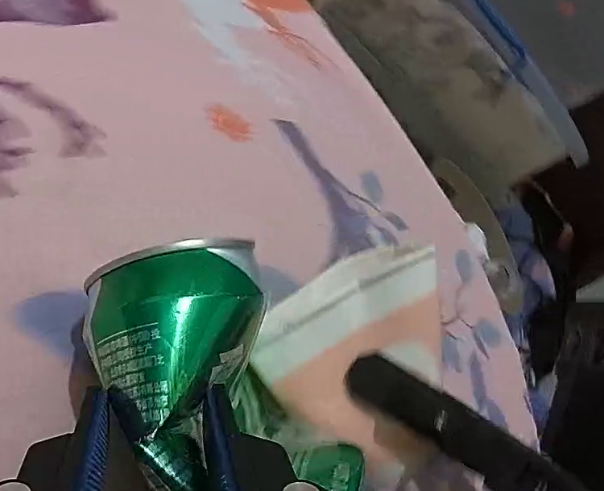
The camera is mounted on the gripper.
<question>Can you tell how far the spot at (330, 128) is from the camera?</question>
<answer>Approximately 0.399 m.</answer>
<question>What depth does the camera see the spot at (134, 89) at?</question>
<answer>That's 0.246 m.</answer>
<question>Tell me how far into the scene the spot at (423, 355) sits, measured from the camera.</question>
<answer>About 0.197 m.</answer>
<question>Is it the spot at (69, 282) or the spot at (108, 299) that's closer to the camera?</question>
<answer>It looks like the spot at (108, 299) is nearer.</answer>
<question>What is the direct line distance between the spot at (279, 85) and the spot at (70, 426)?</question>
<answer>I get 0.308 m.</answer>
